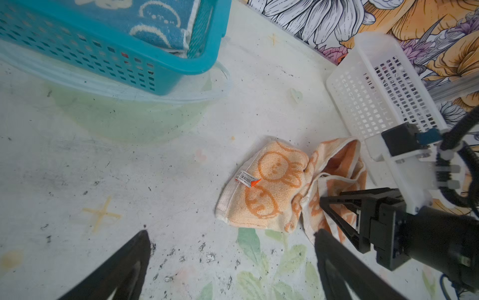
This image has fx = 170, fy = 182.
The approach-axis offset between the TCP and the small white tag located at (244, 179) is 13.3 cm.
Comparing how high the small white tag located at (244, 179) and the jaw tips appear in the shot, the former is higher.
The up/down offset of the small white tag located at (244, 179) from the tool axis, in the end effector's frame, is 6.1 cm down.
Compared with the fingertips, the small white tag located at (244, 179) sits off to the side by 1.8 cm right.
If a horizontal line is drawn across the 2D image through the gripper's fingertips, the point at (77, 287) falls below it.
